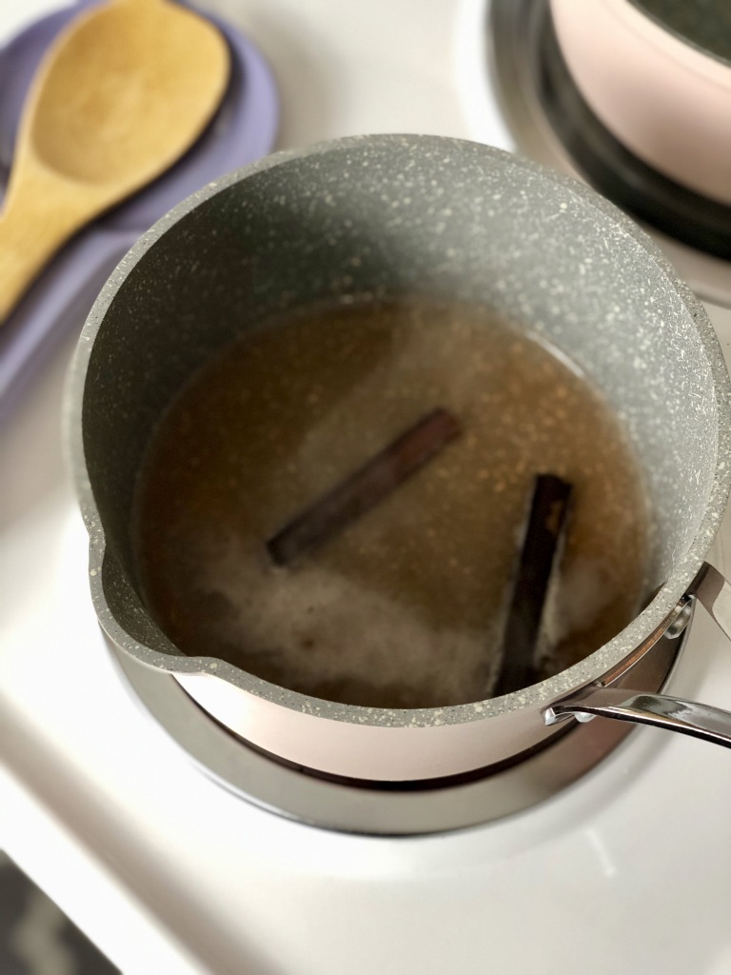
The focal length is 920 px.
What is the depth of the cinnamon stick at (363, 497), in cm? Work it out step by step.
Edges: (272, 560), (458, 417)
Physical size ≈ 11.5 cm
Size in the image = √((458 − 272)² + (560 − 417)²) = 235 px
Distance = focal length × physical size ÷ size in the image = 920 × 11.5 ÷ 235 = 45.0 cm
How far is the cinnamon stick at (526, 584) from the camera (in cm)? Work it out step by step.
Edges: (556, 475), (511, 692)
Physical size ≈ 10.1 cm
Size in the image = √((556 − 511)² + (692 − 475)²) = 222 px
Distance = focal length × physical size ÷ size in the image = 920 × 10.1 ÷ 222 = 41.9 cm
